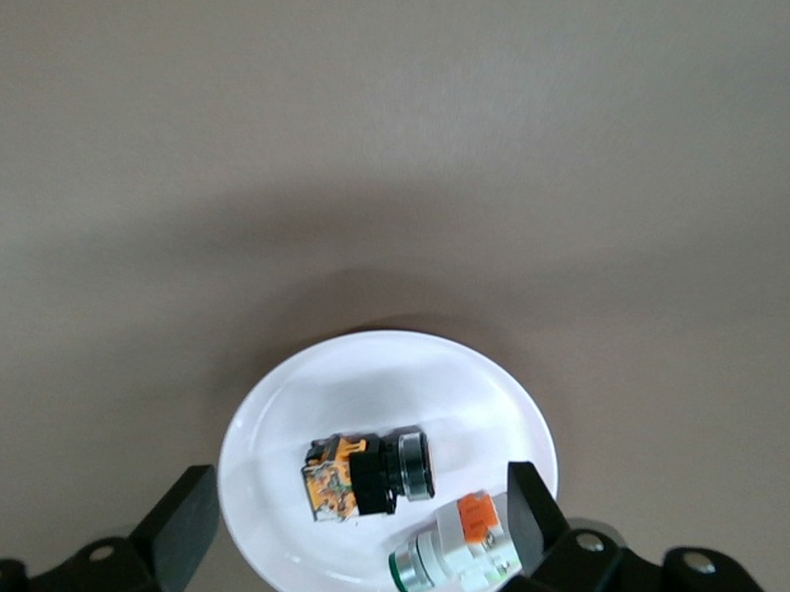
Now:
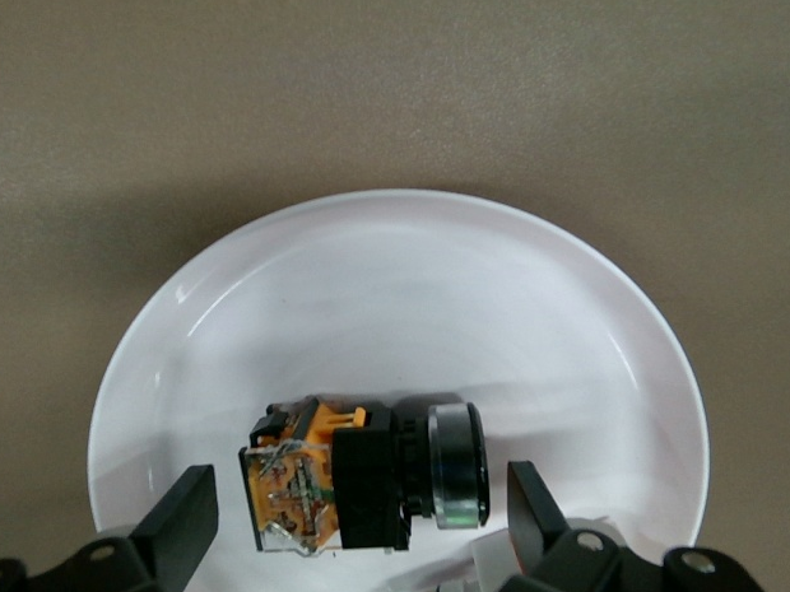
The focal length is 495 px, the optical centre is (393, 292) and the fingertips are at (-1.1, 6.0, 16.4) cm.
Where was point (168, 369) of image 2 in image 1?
[256, 427]
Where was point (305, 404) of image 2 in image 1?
[332, 439]
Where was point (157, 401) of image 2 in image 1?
[250, 445]
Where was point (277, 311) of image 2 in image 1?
[313, 390]
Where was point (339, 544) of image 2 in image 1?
[357, 513]
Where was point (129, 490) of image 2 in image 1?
[239, 495]
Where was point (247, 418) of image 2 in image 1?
[301, 449]
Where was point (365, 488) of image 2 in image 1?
[368, 483]
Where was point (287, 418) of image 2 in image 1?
[323, 448]
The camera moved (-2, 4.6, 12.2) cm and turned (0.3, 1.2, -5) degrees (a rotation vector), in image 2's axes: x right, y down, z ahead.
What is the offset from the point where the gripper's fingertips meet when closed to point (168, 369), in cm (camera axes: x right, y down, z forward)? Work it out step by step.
Match in image 1: (256, 427)
Lens distortion: small
Without the rotation = (256, 427) rotated by (-0.3, -1.2, 5) degrees = (233, 418)
Disparity in x = 233 − 168 = 65 px
Pixels from centre = 233 − 393 = -160 px
Depth = (focal length × move right − pixels from centre × move ahead) ÷ disparity = (495 × (-2) − (-160) × 12.2) ÷ 65 = (-990 − (-1952)) ÷ 65 = 962 ÷ 65 = 14.8 cm
Right of the camera = (x − centre x) × depth ÷ focal length = (168 − 393) × 14.8 ÷ 495 = -6.7 cm
Down from the camera = (y − centre y) × depth ÷ focal length = (369 − 292) × 14.8 ÷ 495 = 2.3 cm
Offset = (right, down, depth) − fingertips = (-6.7, 2.3, 14.8) − (-1.1, 6.0, 16.4) = (-5.6, -3.7, -1.6) cm
Between the fingers? no
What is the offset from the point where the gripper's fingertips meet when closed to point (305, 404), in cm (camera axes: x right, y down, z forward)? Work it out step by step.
Match in image 1: (332, 439)
Lens distortion: small
Without the rotation = (332, 439) rotated by (-0.3, -1.2, 5) degrees = (309, 436)
Disparity in y = 436 − 404 = 32 px
Pixels from centre = 436 − 292 = 144 px
Depth = (focal length × move down − pixels from centre × move ahead) ÷ disparity = (495 × 4.6 − 144 × 12.2) ÷ 32 = (2277 − 1756.8) ÷ 32 = 520.2 ÷ 32 = 16.3 cm
Right of the camera = (x − centre x) × depth ÷ focal length = (305 − 393) × 16.3 ÷ 495 = -2.9 cm
Down from the camera = (y − centre y) × depth ÷ focal length = (404 − 292) × 16.3 ÷ 495 = 3.7 cm
Offset = (right, down, depth) − fingertips = (-2.9, 3.7, 16.3) − (-1.1, 6.0, 16.4) = (-1.8, -2.3, -0.1) cm
Between the fingers? no
